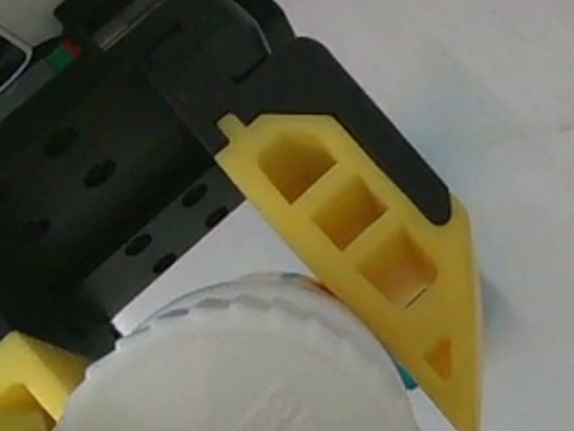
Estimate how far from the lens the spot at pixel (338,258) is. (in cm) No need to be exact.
14
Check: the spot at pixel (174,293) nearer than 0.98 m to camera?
yes
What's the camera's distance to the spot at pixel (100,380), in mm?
90
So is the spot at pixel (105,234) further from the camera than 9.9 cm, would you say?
yes
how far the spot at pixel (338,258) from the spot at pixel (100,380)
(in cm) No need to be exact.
6
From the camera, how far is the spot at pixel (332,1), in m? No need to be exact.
0.39
